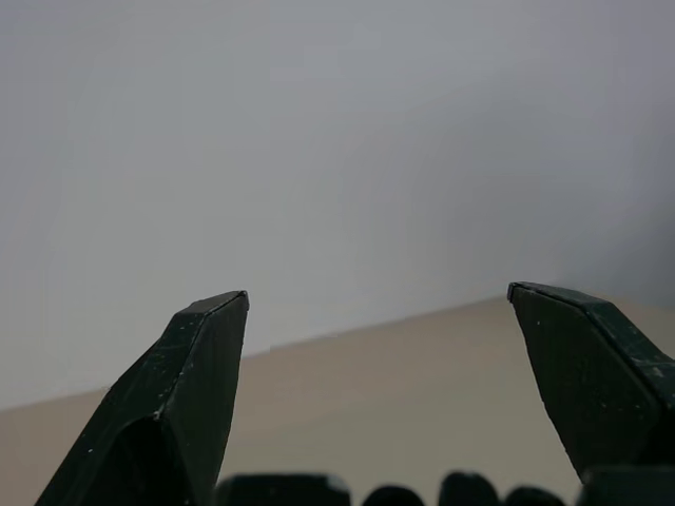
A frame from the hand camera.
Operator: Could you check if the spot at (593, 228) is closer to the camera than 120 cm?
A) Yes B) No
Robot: A)
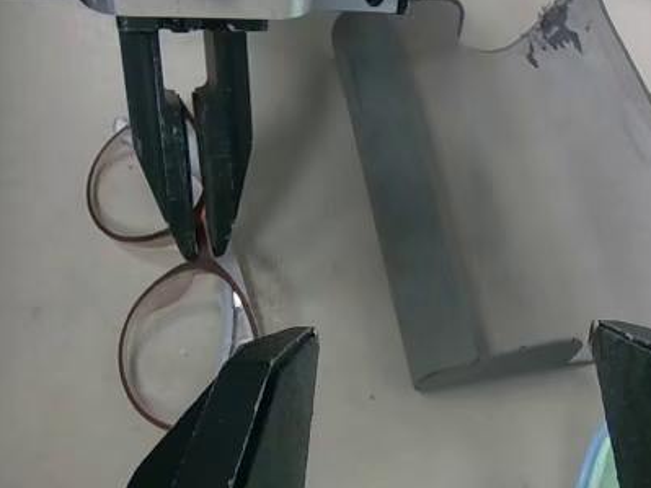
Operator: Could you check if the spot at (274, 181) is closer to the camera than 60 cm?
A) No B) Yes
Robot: B)
